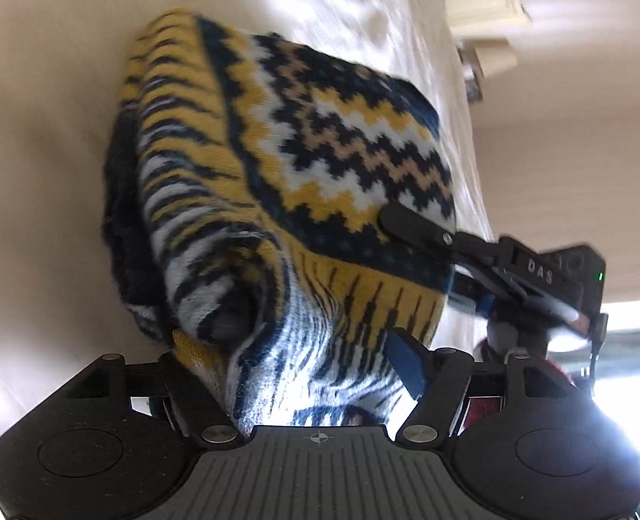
If I'm looking through this camera, how far away is the spot at pixel 121,399, in meters?
Answer: 0.07 m
camera to the spot at pixel 552,98 distance pls
Give it in meters.
Answer: 1.74 m
What is the direct line distance between the spot at pixel 105,474 and the spot at pixel 511,168, in meters?
Answer: 2.48 m
Find the distance between the spot at pixel 511,168 and the camera. Give it in meters.
Answer: 2.01 m
distance camera the spot at pixel 545,146
Give it in meters.
Answer: 1.91 m
